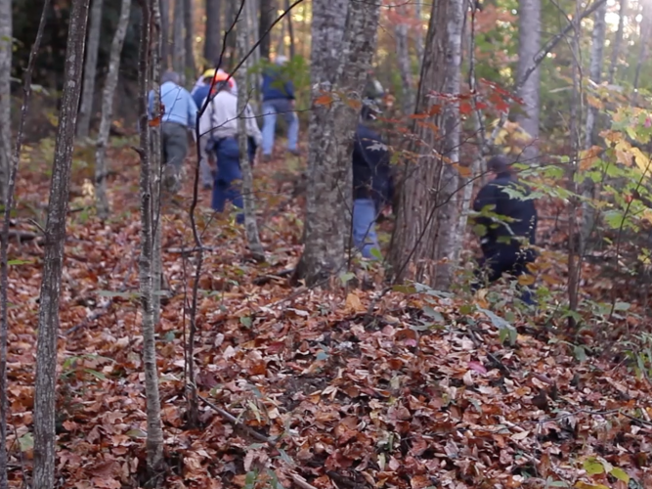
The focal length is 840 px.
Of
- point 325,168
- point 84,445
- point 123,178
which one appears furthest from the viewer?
point 123,178

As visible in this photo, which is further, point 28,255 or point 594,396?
point 28,255

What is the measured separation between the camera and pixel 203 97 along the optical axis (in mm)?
11473

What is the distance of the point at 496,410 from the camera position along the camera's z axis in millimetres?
5310

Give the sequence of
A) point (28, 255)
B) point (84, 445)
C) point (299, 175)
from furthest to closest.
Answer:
1. point (299, 175)
2. point (28, 255)
3. point (84, 445)

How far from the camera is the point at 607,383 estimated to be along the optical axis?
20.1 feet

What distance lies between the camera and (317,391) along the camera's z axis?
528cm

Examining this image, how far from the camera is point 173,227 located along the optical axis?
33.9 feet

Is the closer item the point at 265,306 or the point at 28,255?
the point at 265,306

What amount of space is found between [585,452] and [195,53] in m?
31.3

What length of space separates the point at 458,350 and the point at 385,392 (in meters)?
0.92

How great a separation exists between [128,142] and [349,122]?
12.3m

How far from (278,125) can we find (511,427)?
1497 centimetres

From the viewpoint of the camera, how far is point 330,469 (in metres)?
4.61

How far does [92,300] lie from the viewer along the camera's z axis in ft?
26.1

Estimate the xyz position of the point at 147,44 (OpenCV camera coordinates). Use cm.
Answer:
(-85, -95, 409)

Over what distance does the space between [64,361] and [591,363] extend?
3901 millimetres

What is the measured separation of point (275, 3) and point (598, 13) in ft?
46.2

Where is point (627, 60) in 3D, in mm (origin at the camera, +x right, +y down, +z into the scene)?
(7661, -4700, 20789)

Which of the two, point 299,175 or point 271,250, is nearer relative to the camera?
point 271,250

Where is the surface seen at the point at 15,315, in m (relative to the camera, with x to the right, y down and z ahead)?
(-2.66, 0.61, 7.49)

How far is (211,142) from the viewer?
11162 millimetres

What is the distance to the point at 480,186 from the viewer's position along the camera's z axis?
11086 millimetres
